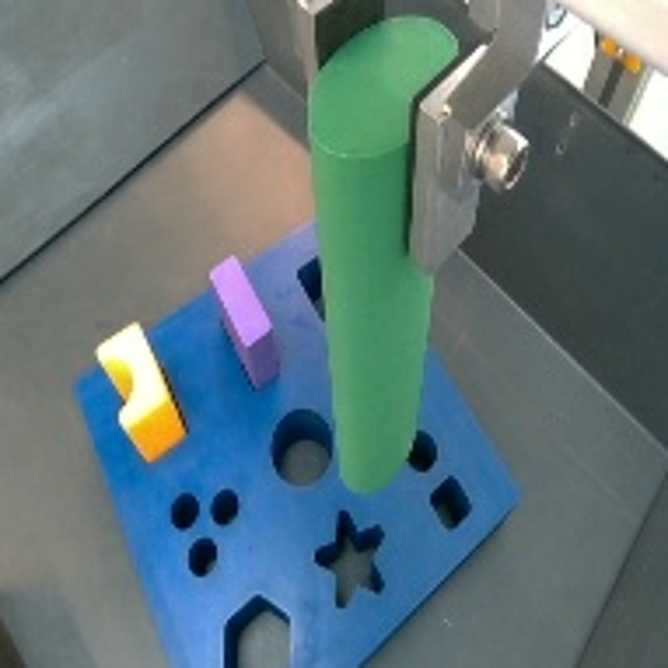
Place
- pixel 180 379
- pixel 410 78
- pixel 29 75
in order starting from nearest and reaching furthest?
pixel 410 78, pixel 180 379, pixel 29 75

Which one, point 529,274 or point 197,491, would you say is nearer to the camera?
point 197,491

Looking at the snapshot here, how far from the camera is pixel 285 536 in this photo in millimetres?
363

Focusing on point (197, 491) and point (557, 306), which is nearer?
point (197, 491)

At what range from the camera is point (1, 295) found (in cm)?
48.7

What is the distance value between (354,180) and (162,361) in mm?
322

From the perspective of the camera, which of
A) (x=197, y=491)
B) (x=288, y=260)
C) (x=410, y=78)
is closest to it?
(x=410, y=78)

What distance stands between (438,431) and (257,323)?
14.0 centimetres

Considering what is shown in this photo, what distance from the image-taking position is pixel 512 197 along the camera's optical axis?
445 mm

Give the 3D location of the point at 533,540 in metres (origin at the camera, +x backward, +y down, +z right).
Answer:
(-0.409, 0.117, 0.151)

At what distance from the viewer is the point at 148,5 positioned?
0.527m

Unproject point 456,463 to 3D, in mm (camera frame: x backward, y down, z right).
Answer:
(-380, 67, 85)

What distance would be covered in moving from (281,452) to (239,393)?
1.96 inches

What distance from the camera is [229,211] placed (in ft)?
1.703

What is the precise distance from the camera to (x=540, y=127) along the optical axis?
405mm

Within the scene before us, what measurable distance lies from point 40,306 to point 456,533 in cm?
37.5

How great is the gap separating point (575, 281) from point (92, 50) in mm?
458

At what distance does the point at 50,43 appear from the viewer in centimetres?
48.9

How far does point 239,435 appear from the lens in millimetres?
389

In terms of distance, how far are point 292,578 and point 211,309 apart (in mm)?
163

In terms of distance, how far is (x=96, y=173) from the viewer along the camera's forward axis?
51.5 cm

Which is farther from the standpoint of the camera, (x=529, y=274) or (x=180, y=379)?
(x=529, y=274)

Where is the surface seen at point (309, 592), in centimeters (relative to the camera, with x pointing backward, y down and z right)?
(-35.1, 12.2, -1.5)
